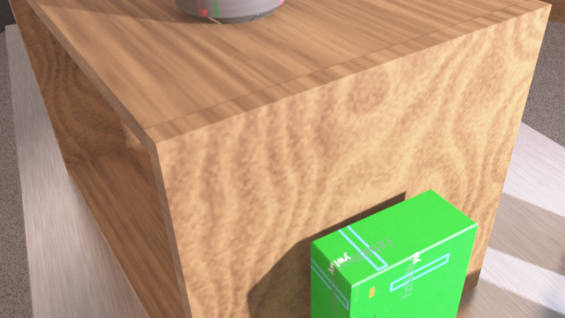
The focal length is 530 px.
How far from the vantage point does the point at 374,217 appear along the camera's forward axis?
0.29 m

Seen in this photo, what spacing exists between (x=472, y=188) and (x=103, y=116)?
40.9 centimetres

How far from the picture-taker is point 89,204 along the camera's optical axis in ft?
1.78

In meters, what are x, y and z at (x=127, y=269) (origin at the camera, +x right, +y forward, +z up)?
(-0.138, 0.469, -0.098)

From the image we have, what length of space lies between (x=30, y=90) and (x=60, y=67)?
0.29 metres

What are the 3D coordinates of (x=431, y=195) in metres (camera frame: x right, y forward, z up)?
(0.087, 0.306, -0.021)

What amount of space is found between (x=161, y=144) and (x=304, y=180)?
0.274 ft

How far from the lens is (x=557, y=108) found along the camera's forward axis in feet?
7.19

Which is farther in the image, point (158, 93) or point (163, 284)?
point (163, 284)

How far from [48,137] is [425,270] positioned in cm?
55.2

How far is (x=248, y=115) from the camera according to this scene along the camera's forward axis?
0.22 metres

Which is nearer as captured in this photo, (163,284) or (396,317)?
(396,317)

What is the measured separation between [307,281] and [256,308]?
0.04m

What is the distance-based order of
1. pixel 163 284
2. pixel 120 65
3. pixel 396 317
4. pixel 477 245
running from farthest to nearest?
pixel 163 284
pixel 477 245
pixel 396 317
pixel 120 65

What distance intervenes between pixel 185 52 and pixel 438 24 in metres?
0.14

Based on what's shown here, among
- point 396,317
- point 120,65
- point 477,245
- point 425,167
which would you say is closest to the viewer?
point 120,65

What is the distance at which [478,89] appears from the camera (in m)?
0.31

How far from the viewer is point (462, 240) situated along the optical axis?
286mm

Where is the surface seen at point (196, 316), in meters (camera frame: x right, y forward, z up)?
(-0.044, 0.267, -0.080)

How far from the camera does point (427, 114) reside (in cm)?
29.5

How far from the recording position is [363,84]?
254mm

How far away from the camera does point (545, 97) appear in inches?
89.41

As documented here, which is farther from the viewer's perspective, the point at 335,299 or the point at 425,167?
the point at 425,167
